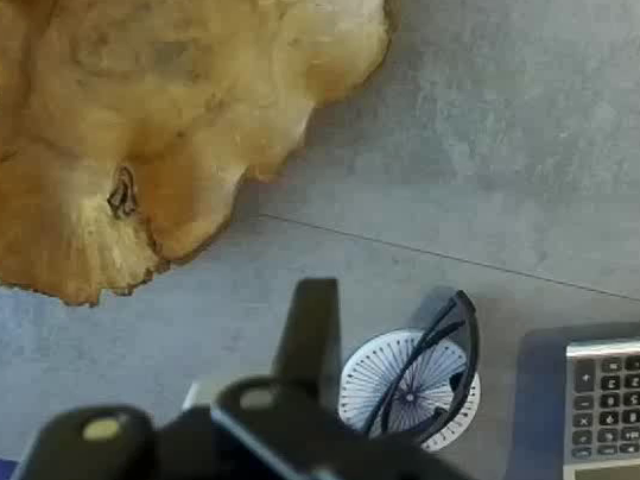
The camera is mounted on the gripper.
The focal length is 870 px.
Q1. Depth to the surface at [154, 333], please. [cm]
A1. 60.9 cm

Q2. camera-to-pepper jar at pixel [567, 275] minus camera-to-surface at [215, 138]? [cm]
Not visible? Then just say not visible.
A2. not visible

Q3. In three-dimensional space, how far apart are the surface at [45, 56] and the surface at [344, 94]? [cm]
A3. 17.0 cm

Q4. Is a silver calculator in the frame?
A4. yep

